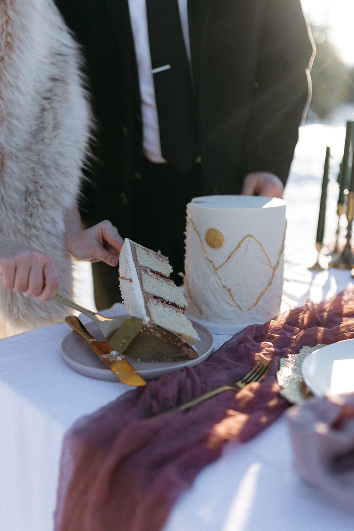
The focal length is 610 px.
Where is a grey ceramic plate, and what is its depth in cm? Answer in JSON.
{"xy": [145, 369], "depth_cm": 79.0}
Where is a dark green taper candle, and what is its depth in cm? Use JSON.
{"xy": [323, 198], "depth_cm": 141.9}
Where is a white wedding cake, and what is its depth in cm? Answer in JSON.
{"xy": [235, 258], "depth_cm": 94.3}
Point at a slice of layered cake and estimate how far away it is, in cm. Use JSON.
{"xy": [152, 290], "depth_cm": 87.0}
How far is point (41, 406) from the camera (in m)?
0.732
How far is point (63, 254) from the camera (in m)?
1.185
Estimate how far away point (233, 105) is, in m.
1.409
